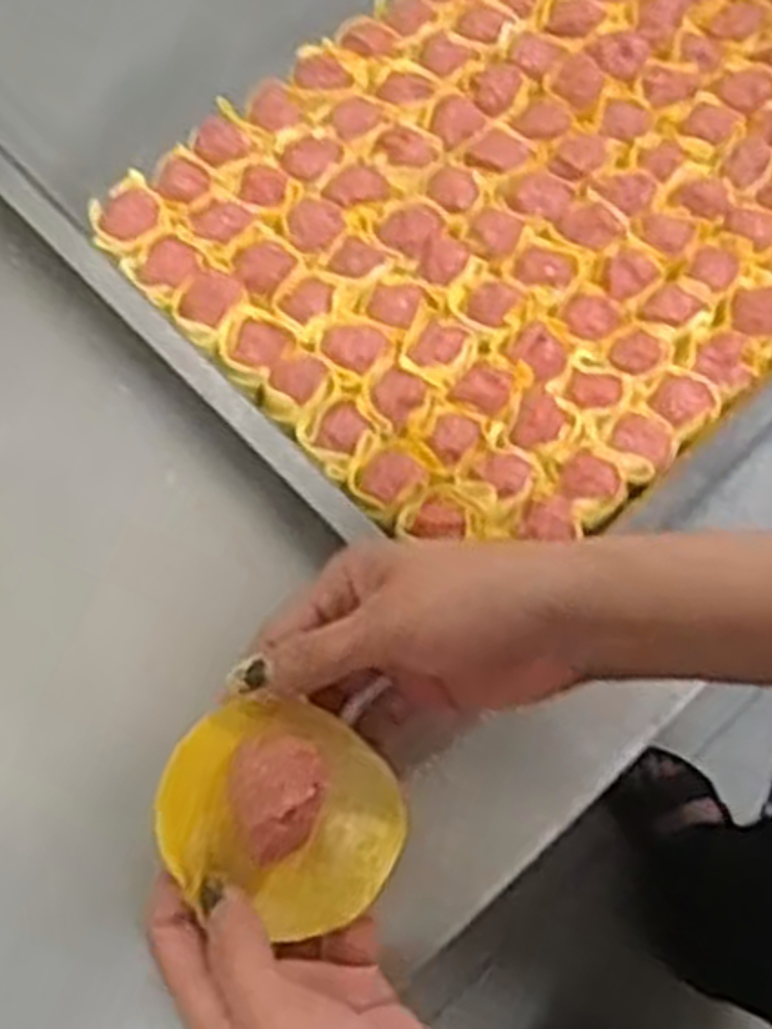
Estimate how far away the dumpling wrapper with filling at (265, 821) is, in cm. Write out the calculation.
Opposite edges: (153, 819), (407, 819)
Actual size: about 8.5 cm
Size in the image = 407 - 153 = 254 px
Focal length: about 1270 px
Depth = focal length * actual size / size in the image = 1270 * 8.5 / 254 = 42.5 cm
